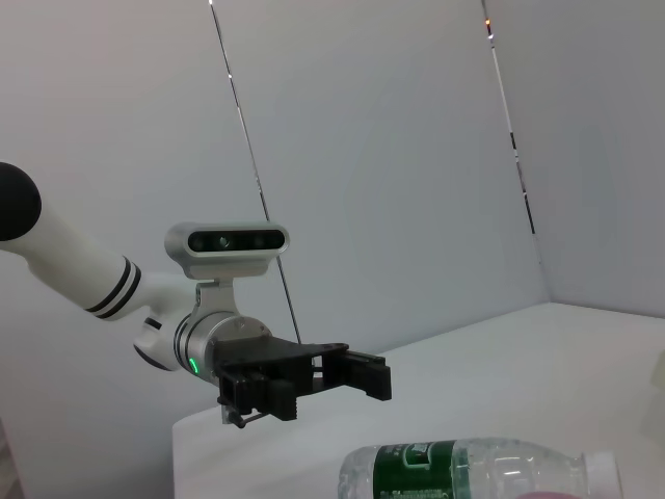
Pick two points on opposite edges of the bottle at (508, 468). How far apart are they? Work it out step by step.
True span ≈ 18.1 cm
Edge pixels: (341, 468), (616, 468)
Span in pixels = 616 - 341 = 275 px
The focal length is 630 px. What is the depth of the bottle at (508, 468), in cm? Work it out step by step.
Distance = focal length × true span / span in pixels = 630 × 18.1 / 275 = 41.5 cm
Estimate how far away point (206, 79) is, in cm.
85.6
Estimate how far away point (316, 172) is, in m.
0.899
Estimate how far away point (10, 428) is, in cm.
80.9
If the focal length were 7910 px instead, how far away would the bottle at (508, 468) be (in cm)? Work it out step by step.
Distance = focal length × true span / span in pixels = 7910 × 18.1 / 275 = 520.6 cm
